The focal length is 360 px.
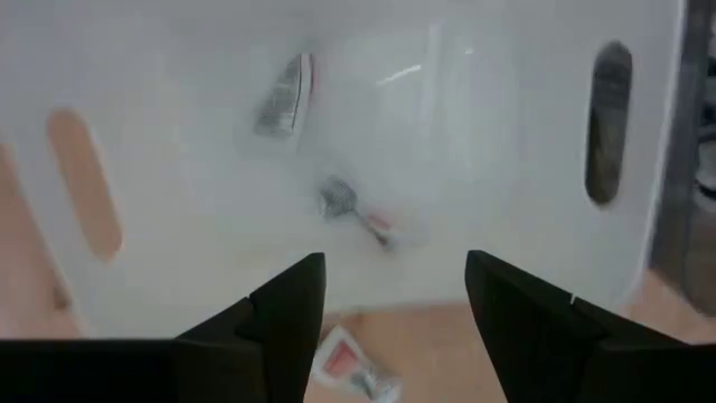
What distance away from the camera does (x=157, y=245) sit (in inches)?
7.90

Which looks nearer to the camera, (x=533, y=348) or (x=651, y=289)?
(x=533, y=348)

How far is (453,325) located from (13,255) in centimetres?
26.1

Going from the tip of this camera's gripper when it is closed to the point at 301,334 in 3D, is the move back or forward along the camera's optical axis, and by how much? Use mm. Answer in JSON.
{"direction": "back", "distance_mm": 31}

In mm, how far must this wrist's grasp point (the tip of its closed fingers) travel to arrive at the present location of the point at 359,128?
92

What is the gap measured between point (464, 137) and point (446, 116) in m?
0.014

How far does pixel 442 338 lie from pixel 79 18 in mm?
255

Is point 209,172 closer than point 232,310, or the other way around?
point 232,310

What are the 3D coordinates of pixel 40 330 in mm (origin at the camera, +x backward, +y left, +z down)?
(-220, 197, 79)

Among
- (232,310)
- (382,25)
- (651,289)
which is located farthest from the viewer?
(651,289)

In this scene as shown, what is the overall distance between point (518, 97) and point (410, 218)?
82mm

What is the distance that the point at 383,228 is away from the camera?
0.199 m

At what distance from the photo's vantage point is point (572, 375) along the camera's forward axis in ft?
0.199

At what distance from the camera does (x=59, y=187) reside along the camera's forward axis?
192 mm

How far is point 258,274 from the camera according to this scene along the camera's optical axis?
0.207m

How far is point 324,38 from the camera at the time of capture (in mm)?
168

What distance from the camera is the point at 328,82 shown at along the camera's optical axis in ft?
0.572

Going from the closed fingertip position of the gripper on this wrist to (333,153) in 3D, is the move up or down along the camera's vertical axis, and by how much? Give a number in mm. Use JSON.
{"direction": "up", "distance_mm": 44}

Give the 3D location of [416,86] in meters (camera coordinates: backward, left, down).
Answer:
(-0.175, -0.027, -0.057)

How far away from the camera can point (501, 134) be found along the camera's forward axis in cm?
18.5

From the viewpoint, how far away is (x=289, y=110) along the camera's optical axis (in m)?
0.176

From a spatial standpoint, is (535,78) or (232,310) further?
(535,78)

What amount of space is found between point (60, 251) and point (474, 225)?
235 millimetres

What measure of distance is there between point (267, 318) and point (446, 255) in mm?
156

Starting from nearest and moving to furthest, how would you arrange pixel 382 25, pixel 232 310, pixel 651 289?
pixel 232 310, pixel 382 25, pixel 651 289

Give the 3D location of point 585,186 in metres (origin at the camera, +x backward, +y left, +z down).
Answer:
(-0.194, -0.122, -0.009)

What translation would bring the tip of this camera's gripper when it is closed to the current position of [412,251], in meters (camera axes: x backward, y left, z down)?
(-0.095, -0.019, 0.009)
